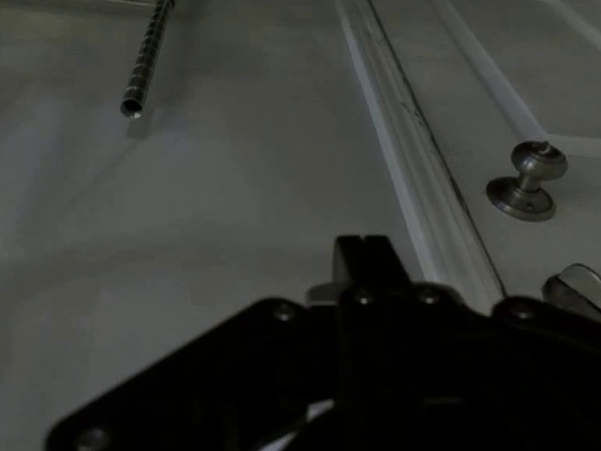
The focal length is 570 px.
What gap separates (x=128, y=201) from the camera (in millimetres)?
492

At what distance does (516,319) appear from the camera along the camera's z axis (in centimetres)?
12.5

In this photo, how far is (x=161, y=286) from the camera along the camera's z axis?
0.424 metres

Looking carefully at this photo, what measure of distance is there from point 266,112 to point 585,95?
50.1cm

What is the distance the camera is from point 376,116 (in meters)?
0.674

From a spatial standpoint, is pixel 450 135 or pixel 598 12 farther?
pixel 598 12

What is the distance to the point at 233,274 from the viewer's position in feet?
1.456

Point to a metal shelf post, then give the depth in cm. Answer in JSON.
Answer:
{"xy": [147, 61], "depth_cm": 61.5}

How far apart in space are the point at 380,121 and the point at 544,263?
0.239m

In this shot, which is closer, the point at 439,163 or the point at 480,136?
the point at 439,163

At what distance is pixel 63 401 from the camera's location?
341 mm

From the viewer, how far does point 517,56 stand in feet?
3.082

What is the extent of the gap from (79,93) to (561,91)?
26.48 inches

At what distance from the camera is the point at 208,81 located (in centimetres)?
68.8

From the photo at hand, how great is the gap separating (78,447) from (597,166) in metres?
0.730

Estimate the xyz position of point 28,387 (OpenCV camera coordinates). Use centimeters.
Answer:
(-16.9, 10.1, 34.4)

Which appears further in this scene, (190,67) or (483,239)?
(190,67)

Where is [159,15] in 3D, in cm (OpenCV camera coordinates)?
(-18.3, -27.2, 72.7)
